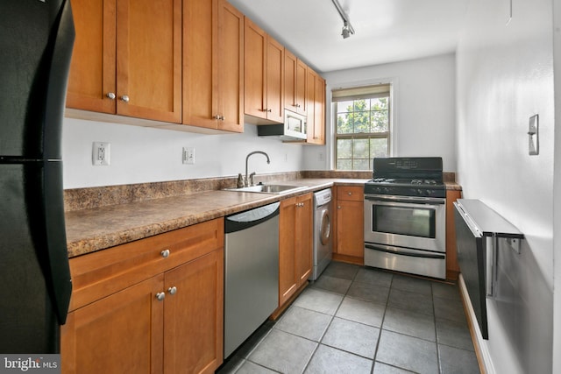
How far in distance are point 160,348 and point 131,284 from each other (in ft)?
1.05

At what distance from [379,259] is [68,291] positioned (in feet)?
9.34

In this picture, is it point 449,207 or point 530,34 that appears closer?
point 530,34

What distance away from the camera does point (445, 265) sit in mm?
2717

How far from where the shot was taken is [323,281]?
2732mm

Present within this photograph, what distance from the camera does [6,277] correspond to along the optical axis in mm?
563

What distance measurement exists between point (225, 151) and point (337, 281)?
1679 millimetres

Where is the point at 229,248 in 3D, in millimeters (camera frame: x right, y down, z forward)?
(-273, 326, 1449)

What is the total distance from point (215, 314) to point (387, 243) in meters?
2.13

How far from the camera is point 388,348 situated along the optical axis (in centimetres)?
172

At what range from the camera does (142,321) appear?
1.02 meters

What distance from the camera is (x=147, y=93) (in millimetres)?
1388

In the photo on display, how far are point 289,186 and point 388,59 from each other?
2132 mm

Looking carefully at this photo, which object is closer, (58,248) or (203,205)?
(58,248)

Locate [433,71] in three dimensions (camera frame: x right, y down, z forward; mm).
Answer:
(1894, -1433, 3375)

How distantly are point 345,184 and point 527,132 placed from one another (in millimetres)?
2290

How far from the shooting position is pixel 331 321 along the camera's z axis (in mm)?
2021

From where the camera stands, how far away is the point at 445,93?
10.9 feet

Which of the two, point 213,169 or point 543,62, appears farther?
point 213,169

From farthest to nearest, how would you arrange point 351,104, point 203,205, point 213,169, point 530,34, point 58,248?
point 351,104, point 213,169, point 203,205, point 530,34, point 58,248

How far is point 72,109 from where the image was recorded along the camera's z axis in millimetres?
1119

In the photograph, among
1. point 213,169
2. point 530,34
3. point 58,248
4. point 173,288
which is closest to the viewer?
point 58,248

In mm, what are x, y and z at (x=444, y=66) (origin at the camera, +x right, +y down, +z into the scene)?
(1998, -1470, 3312)
